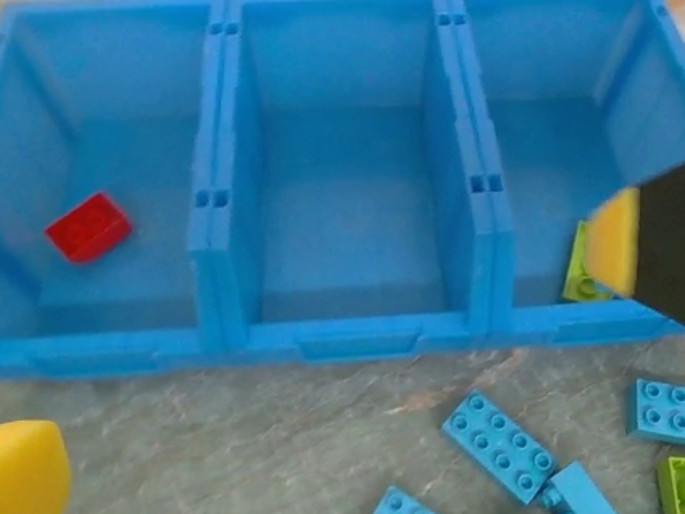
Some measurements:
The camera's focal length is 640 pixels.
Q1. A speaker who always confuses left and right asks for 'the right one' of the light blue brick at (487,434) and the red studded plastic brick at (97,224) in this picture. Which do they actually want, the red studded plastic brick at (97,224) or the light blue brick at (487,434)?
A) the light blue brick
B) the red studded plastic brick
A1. B

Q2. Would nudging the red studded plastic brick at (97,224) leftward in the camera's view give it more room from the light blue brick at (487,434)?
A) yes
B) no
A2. A

